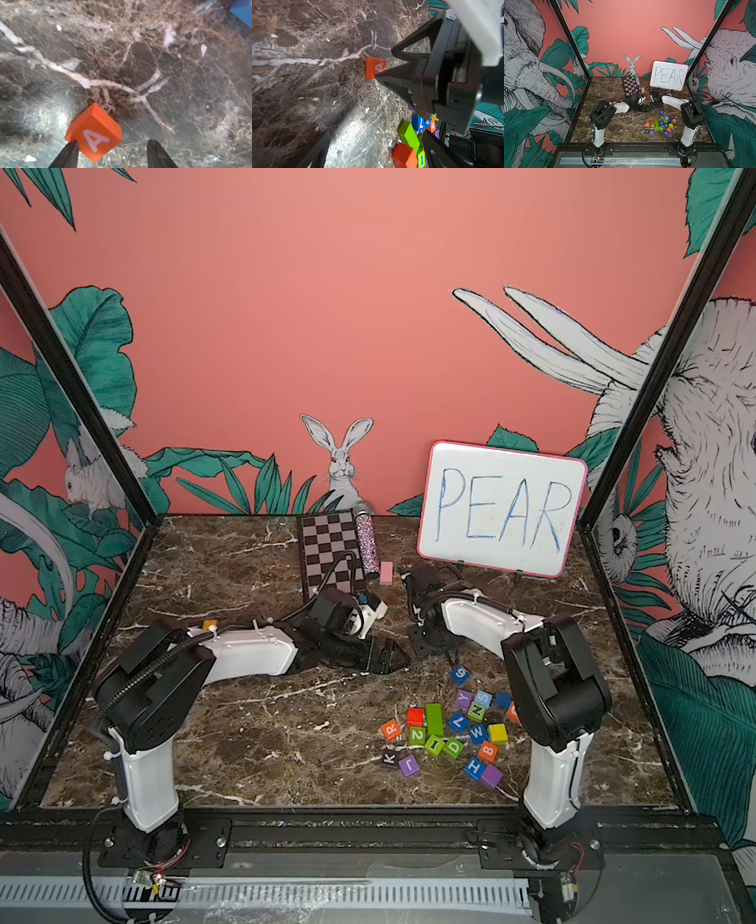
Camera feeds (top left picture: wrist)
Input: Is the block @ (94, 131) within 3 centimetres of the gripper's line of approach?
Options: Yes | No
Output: Yes
